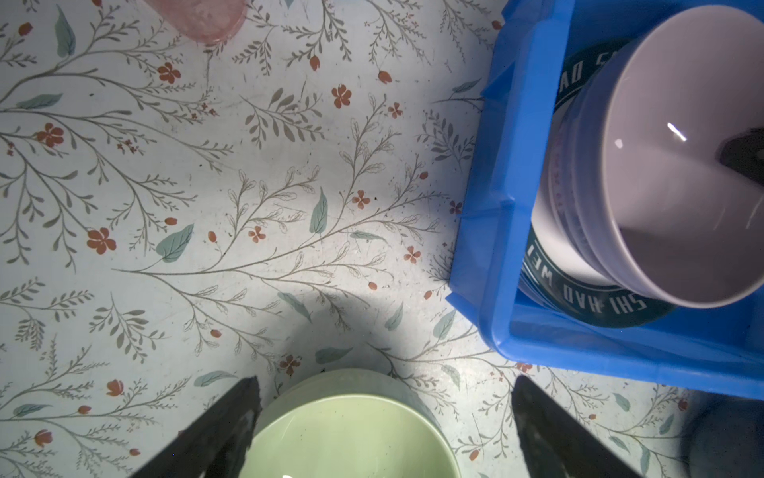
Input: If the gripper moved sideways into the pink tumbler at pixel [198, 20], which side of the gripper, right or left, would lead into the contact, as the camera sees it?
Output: left
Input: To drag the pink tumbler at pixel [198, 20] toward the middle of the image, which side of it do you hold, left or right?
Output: right
